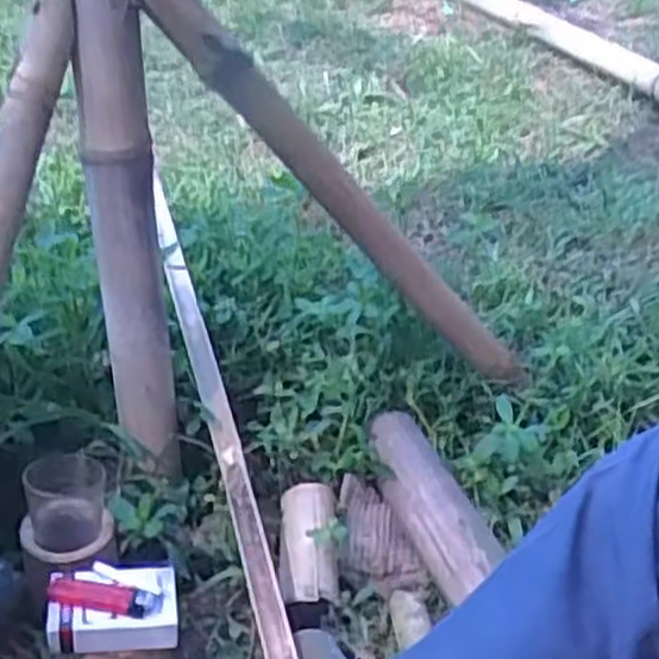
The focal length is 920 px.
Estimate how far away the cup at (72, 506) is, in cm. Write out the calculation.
Endpoints: (64, 453), (64, 560)
Real size ≈ 9.4 cm
Size in the image = 560 − 453 = 107 px
Depth = focal length × real size / size in the image = 920 × 9.4 / 107 = 80.8 cm
